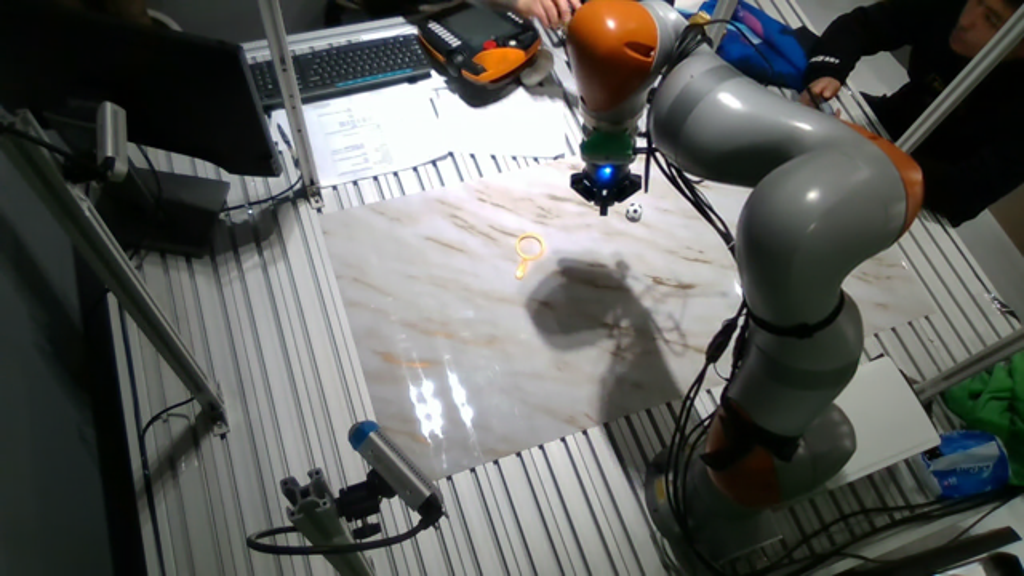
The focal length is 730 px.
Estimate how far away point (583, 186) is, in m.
1.29
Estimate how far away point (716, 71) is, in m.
0.88
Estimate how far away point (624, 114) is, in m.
1.08
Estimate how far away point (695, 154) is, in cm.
87.7
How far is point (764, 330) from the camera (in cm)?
87.2
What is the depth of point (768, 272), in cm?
77.2
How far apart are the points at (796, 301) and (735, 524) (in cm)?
51.5
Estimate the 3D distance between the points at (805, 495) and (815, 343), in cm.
25.6
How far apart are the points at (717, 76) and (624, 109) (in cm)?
21.5
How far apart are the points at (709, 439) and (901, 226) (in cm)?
37.5
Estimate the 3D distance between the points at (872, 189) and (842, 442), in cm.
40.6
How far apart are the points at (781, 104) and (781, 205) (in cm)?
16.8
